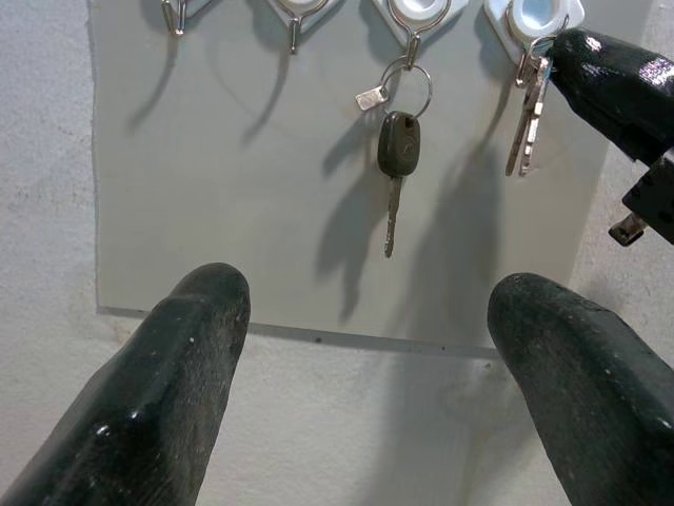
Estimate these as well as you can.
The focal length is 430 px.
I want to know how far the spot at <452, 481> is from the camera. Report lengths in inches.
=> I'd say 12.3 inches.
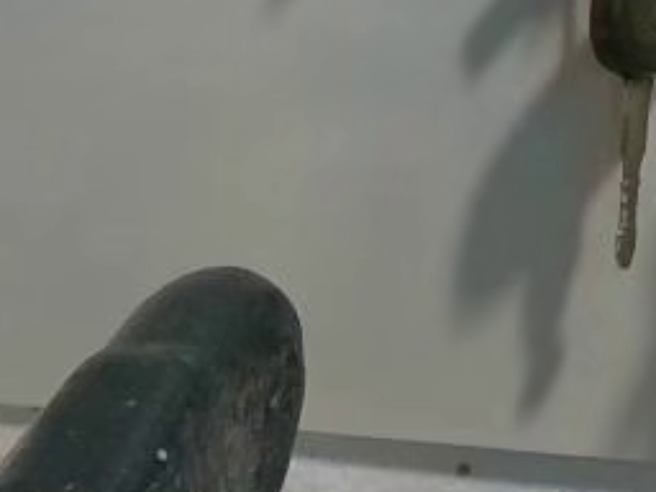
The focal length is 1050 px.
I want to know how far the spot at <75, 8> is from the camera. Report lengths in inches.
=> I'd say 10.4 inches.
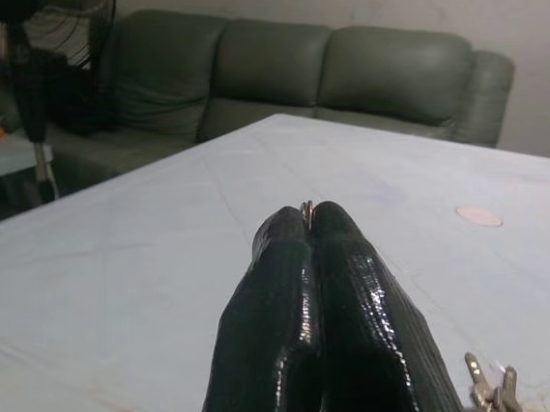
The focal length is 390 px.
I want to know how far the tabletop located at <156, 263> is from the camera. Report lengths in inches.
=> I'd say 11.8 inches.
